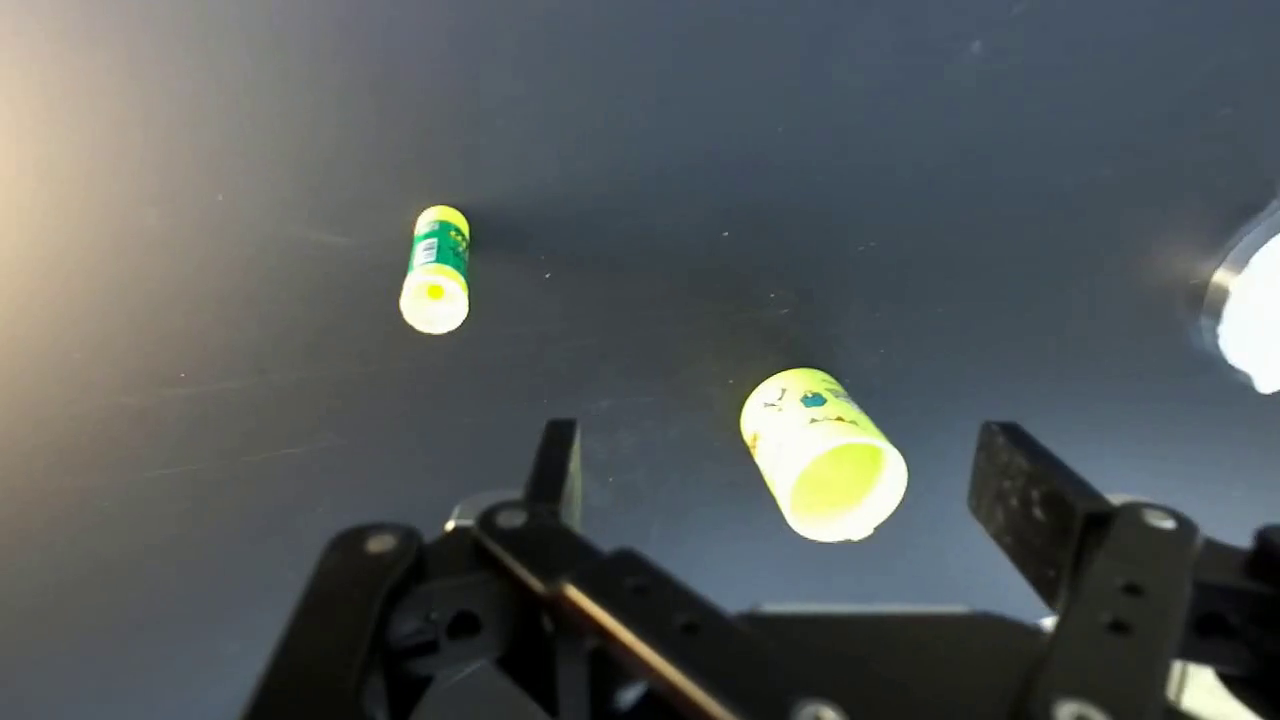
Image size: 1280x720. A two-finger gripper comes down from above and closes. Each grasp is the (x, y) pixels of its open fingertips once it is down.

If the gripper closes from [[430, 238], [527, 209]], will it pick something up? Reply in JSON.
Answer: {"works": false, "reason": "finger_hits_object"}

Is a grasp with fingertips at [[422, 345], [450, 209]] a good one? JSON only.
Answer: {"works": true}

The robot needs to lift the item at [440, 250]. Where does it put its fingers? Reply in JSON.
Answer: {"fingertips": [[384, 272], [488, 288]]}

